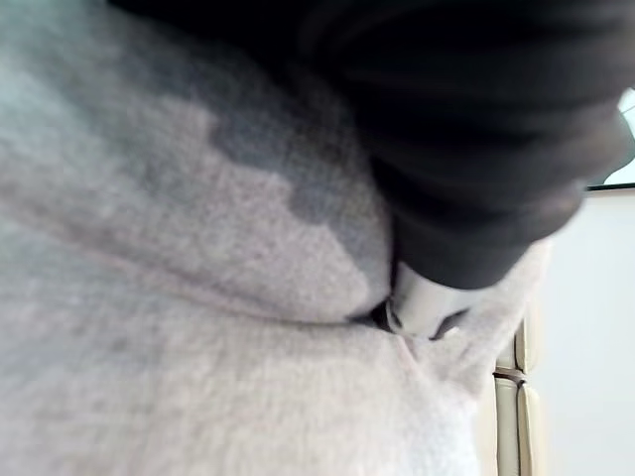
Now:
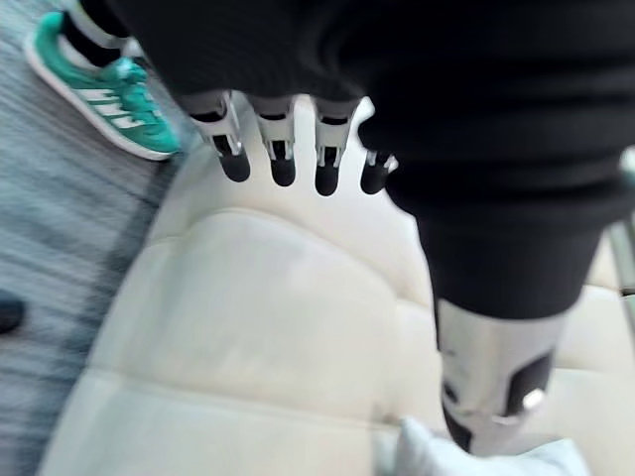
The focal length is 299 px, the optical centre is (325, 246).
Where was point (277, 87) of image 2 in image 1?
on the gripper
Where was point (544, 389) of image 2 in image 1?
on the gripper
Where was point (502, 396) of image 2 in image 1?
on the gripper
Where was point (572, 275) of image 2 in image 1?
on the gripper
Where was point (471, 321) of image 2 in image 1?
on the gripper
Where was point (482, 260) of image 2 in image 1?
on the gripper
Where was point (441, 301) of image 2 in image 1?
on the gripper
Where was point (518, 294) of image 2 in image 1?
on the gripper
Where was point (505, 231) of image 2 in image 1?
on the gripper
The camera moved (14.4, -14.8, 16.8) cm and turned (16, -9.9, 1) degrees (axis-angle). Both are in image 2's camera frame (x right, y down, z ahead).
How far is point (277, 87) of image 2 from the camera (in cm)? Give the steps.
In image 1: it moves with the camera, so can't triangulate
Estimated depth ≈ 7.6 cm
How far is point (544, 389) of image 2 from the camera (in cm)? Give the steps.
In image 1: it moves with the camera, so can't triangulate
Estimated depth ≈ 7.3 cm
